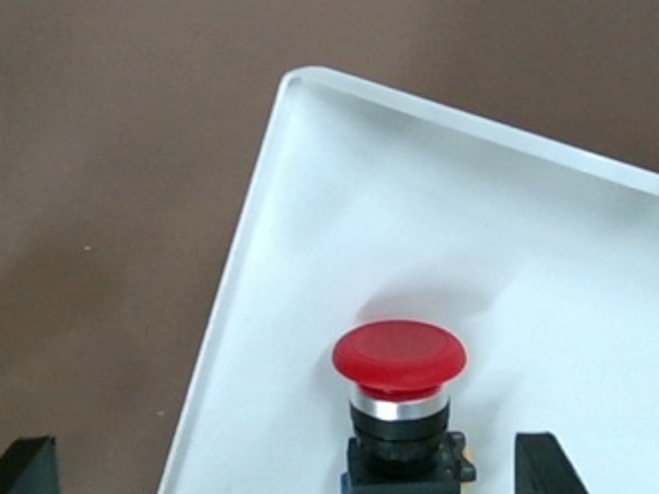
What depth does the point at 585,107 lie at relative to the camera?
37.8cm

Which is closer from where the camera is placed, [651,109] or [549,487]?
[549,487]

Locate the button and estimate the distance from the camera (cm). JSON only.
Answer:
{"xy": [401, 455], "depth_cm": 22.9}

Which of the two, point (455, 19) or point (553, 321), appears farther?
point (455, 19)

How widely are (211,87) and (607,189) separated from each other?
0.212 meters

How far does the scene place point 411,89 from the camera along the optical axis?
1.227ft

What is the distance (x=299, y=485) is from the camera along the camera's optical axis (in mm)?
261

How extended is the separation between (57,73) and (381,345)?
0.755ft

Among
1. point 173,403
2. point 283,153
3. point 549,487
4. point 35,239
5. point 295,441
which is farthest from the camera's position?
point 173,403

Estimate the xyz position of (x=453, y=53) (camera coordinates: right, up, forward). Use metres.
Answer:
(0.060, 0.095, 0.370)

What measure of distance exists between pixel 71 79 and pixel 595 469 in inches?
11.18

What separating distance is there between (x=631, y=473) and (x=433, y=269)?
9.7 centimetres

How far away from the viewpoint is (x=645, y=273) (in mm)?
237

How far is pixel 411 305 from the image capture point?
0.244 meters

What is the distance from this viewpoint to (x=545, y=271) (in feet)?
0.785

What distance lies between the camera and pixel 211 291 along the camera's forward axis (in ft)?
1.315

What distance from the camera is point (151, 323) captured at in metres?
0.405

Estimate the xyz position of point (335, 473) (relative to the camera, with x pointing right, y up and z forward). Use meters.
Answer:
(0.002, -0.073, 0.259)
